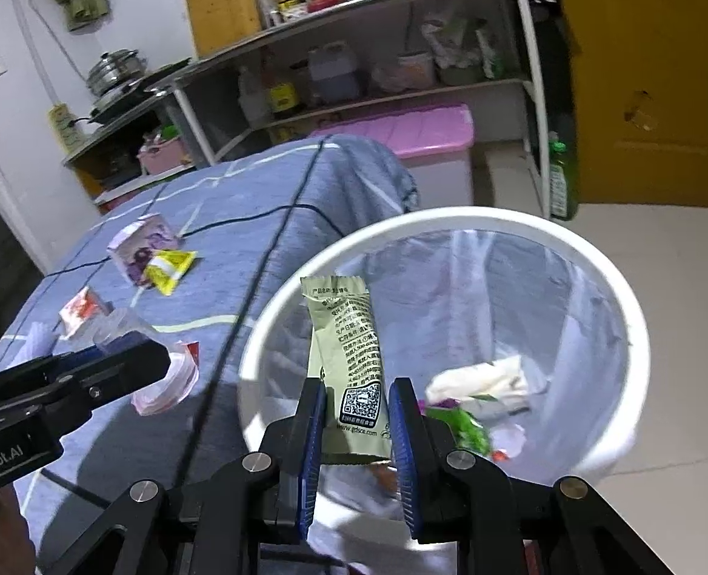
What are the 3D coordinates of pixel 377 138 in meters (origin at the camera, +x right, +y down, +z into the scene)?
(0.066, -0.421, 0.996)

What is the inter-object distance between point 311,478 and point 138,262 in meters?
0.363

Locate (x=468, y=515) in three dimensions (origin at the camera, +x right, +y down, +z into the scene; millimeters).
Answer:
(23, 45, 62)

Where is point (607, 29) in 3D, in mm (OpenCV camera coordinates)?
(666, -688, 633)

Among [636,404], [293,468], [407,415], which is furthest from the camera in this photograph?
[636,404]

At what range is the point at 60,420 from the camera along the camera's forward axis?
94 millimetres

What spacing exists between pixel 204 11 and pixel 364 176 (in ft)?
4.045

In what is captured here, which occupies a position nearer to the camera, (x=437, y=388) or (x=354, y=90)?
(x=437, y=388)

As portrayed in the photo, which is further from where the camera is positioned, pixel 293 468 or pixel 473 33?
pixel 473 33

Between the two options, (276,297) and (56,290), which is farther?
(56,290)

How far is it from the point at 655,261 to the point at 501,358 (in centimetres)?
83.5

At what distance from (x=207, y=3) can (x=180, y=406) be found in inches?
59.53

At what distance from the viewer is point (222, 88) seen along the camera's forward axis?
1.164 metres

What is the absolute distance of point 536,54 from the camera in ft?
2.192

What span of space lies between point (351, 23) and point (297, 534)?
139.6 cm

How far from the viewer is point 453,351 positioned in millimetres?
330

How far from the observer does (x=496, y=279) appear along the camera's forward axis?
0.955 ft

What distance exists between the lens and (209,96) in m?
1.101

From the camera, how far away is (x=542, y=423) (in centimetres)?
25.1

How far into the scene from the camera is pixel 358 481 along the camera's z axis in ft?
0.614

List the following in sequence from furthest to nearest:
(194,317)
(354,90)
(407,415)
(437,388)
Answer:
(354,90), (437,388), (194,317), (407,415)

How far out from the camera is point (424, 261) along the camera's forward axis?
0.305m

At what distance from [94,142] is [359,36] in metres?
1.064
